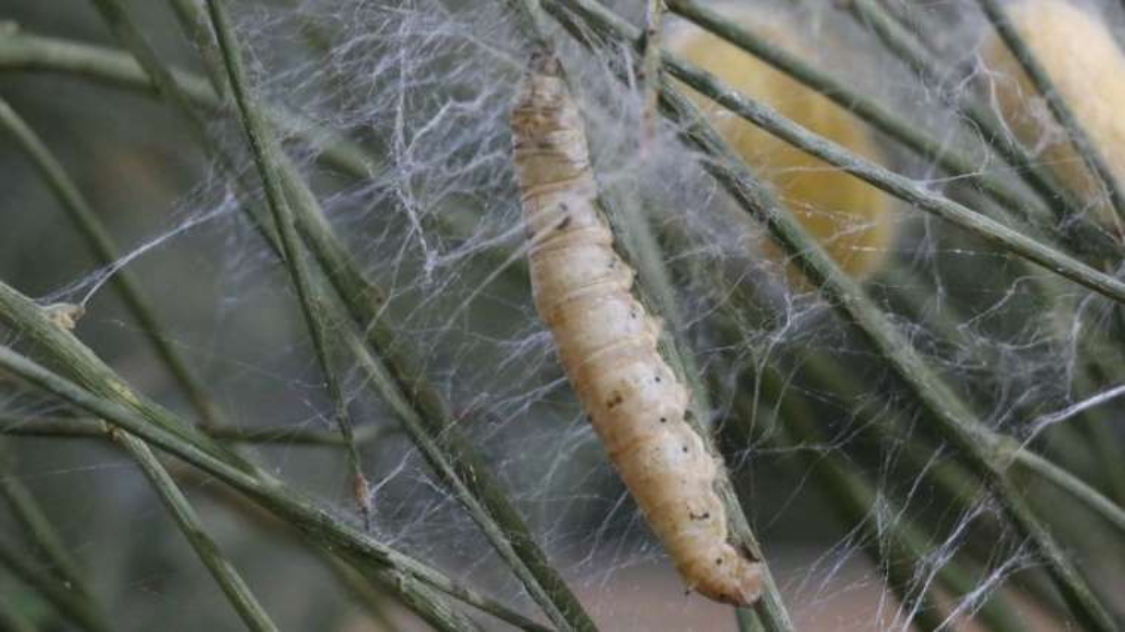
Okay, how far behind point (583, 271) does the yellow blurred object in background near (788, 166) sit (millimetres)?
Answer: Approx. 61mm
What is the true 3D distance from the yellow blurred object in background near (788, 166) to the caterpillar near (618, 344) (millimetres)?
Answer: Approx. 67mm
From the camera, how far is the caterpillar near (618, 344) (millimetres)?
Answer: Approx. 178mm
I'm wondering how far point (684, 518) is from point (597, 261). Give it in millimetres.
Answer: Approx. 22mm
